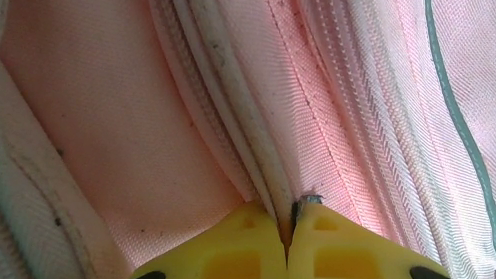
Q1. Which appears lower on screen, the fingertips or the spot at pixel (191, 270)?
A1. the spot at pixel (191, 270)

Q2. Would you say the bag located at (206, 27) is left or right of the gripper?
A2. left

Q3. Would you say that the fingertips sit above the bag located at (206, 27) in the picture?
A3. no

